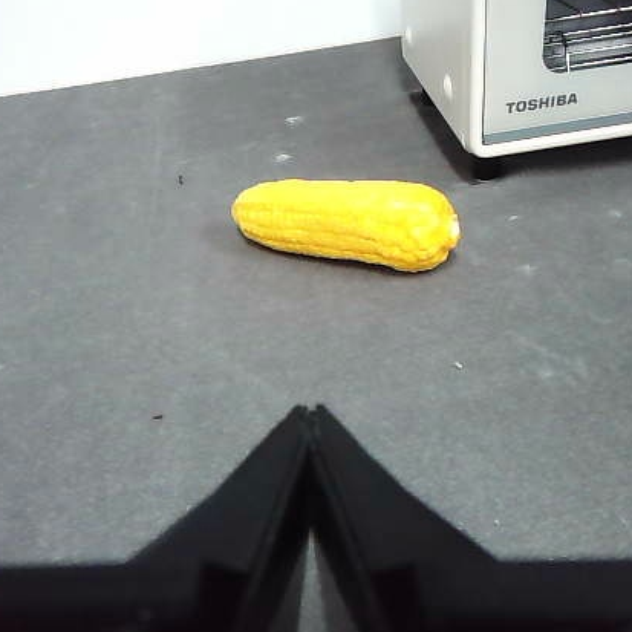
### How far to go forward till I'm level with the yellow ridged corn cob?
~8.9 inches

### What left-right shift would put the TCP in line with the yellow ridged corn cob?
Right: 1.7 inches

